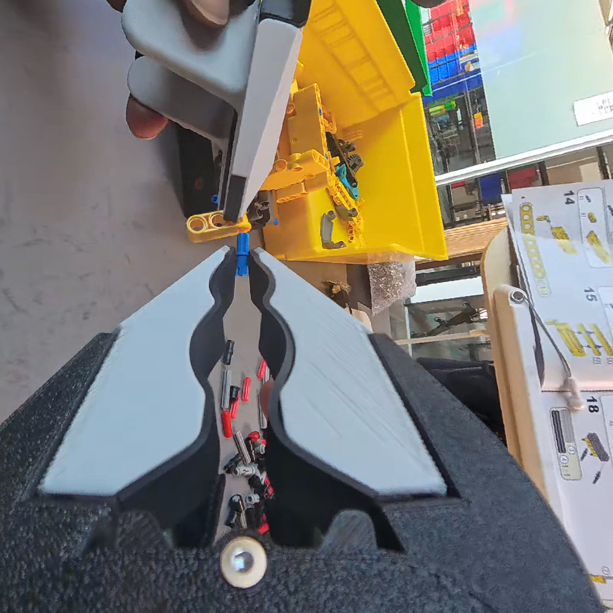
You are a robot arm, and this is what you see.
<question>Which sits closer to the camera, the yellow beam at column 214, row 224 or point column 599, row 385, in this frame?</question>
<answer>the yellow beam at column 214, row 224</answer>
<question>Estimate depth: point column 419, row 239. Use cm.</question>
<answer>54.3 cm</answer>
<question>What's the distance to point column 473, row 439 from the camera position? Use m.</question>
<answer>0.077 m</answer>
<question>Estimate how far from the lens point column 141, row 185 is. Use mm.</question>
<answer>216 mm</answer>
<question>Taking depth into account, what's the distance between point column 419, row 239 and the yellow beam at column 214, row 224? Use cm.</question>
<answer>43.3 cm</answer>
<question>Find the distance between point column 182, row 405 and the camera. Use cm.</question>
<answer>7.5 cm</answer>
